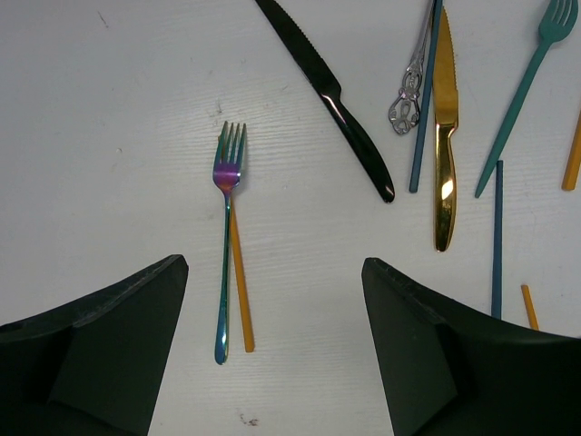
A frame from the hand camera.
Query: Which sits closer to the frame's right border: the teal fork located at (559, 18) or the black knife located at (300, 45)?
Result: the teal fork
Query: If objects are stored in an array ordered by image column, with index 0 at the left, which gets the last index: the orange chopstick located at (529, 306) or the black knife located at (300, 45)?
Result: the orange chopstick
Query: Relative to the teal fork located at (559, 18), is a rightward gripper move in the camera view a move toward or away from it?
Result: toward
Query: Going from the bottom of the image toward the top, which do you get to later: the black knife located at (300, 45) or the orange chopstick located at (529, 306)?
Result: the black knife
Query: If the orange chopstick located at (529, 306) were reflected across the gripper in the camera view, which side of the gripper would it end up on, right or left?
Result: left
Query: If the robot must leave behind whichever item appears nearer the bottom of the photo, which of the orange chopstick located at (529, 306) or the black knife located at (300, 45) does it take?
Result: the black knife
